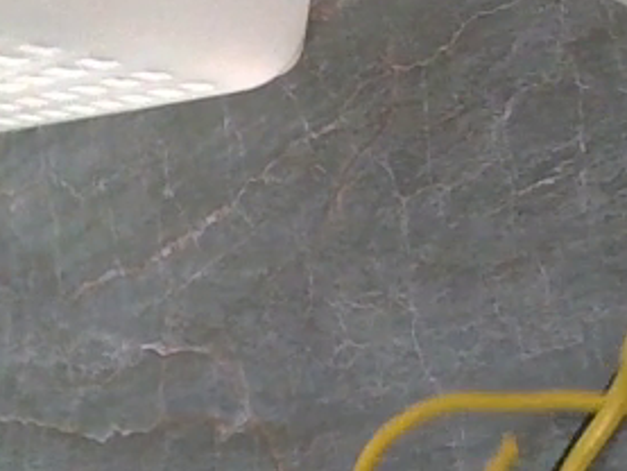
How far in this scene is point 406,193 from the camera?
197 millimetres

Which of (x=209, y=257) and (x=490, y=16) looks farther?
(x=209, y=257)

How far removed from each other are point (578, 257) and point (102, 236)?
5.50 inches

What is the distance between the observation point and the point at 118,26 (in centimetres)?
17.8

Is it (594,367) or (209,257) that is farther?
(209,257)

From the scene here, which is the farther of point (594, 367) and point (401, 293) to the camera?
point (401, 293)

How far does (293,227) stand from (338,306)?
0.025 metres

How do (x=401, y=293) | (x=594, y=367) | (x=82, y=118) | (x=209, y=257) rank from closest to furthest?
(x=594, y=367), (x=401, y=293), (x=209, y=257), (x=82, y=118)

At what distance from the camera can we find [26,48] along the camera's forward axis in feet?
0.602

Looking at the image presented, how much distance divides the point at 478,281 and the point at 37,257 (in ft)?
0.475

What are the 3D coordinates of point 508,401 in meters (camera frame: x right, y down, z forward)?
(0.037, 0.032, 0.166)

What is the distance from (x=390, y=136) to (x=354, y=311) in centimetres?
4.1

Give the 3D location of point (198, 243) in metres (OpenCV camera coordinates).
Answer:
(-0.028, 0.002, 0.232)

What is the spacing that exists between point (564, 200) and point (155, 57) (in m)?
0.091

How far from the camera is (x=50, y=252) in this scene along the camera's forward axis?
0.268 m

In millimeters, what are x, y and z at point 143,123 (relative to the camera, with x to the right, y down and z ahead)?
(-46, -31, 259)

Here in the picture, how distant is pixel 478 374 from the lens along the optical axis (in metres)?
0.174

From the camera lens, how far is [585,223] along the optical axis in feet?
0.552

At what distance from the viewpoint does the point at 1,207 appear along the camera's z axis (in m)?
0.289

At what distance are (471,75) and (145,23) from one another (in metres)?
0.069

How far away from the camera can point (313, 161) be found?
0.709 feet

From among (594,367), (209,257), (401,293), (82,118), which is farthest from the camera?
(82,118)

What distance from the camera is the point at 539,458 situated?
0.527ft
